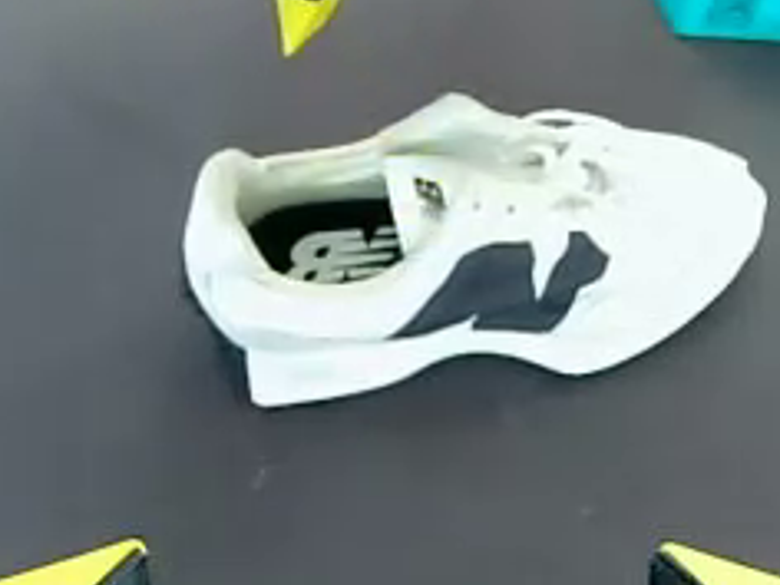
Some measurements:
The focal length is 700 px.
> After a quarter turn clockwise, is the shoe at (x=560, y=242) above or below the tongue?
Below.
> Turned upside down by a half turn, would the image show the shoe in its left half?
Yes.
